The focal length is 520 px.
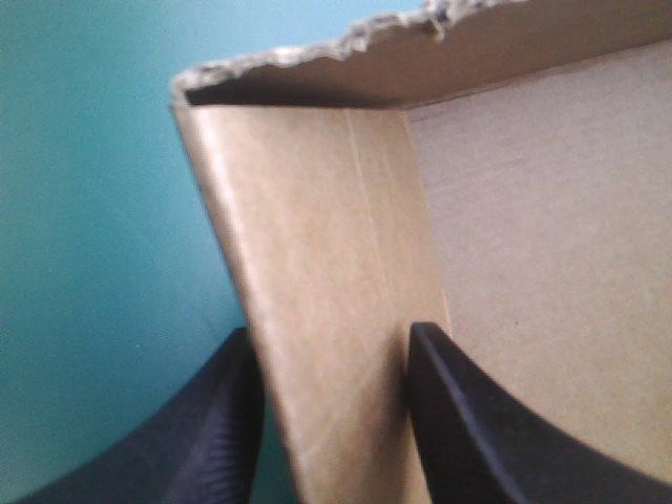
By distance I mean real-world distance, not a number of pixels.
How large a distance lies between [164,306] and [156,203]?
0.193 feet

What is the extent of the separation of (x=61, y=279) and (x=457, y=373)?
0.245 meters

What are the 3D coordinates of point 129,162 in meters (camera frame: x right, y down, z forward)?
(-0.116, -0.037, 0.299)

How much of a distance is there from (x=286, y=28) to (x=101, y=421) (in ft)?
0.813

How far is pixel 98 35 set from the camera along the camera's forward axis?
12.33 inches

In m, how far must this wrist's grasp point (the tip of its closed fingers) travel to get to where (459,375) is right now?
0.036

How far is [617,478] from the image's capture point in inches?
2.42

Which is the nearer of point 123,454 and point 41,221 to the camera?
point 123,454

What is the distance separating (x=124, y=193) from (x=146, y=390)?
0.108m

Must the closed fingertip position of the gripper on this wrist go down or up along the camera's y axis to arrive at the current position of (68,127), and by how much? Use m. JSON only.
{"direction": "up", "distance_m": 0.088}

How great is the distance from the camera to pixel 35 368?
0.260 metres

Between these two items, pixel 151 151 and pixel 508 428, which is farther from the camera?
pixel 151 151

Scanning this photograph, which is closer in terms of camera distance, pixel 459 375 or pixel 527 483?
pixel 527 483

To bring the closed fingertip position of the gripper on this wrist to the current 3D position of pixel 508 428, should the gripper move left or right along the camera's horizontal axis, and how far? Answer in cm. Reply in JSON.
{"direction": "right", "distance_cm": 2.4}

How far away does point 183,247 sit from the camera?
0.289 metres

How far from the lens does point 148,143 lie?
0.302 m

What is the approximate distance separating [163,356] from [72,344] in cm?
4.5

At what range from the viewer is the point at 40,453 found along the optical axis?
249mm

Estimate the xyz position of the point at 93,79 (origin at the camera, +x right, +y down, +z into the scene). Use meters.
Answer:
(-0.139, -0.086, 0.306)

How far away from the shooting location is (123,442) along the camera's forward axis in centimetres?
7.3

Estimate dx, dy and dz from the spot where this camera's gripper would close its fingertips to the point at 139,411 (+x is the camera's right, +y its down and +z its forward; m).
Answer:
(-0.098, 0.061, 0.142)

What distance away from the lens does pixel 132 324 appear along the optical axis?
0.274 m

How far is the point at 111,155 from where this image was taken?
0.298 meters

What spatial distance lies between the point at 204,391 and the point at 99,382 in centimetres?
20.5

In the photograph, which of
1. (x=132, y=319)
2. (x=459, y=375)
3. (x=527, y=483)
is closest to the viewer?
(x=527, y=483)

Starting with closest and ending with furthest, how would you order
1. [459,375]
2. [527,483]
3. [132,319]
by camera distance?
[527,483], [459,375], [132,319]

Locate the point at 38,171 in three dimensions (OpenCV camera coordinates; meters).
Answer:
(-0.161, -0.030, 0.287)
